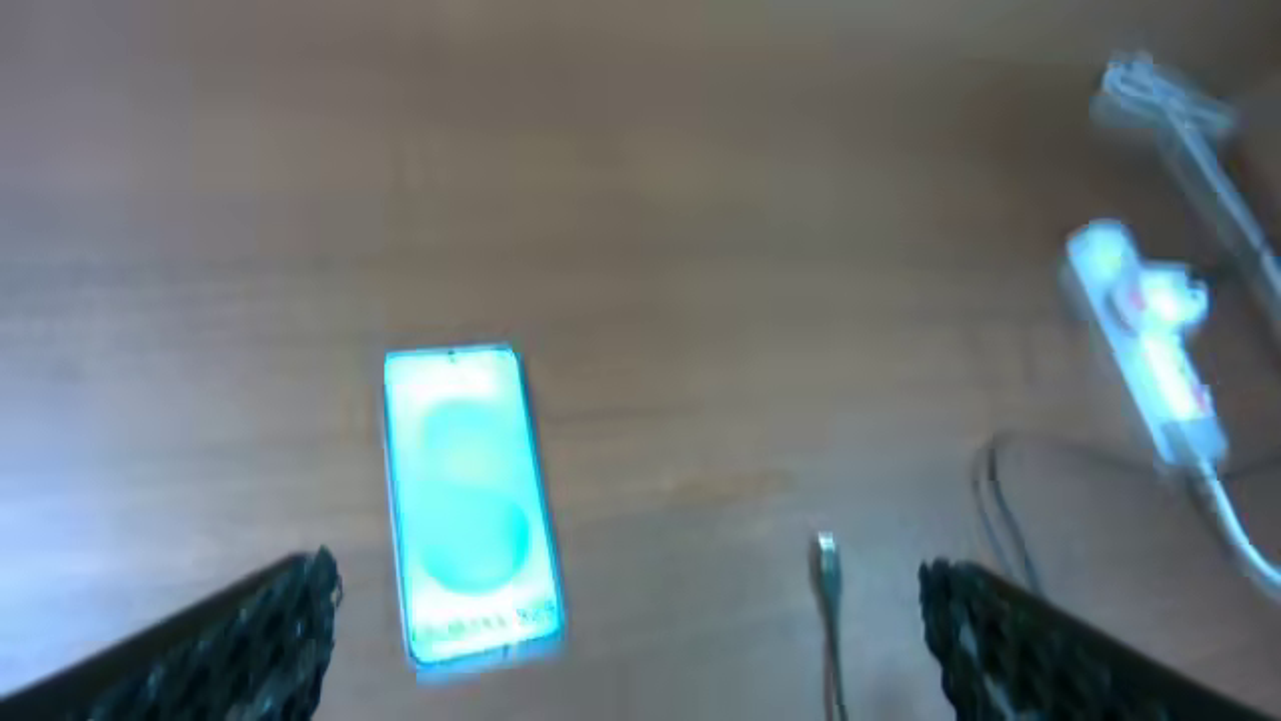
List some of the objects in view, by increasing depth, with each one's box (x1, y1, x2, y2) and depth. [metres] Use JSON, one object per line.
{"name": "smartphone", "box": [384, 344, 564, 675], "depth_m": 0.305}
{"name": "black charging cable", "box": [971, 431, 1281, 597], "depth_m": 0.422}
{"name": "white cable", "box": [1199, 467, 1281, 599], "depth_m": 0.493}
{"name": "white power strip", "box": [1065, 220, 1227, 473], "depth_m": 0.500}

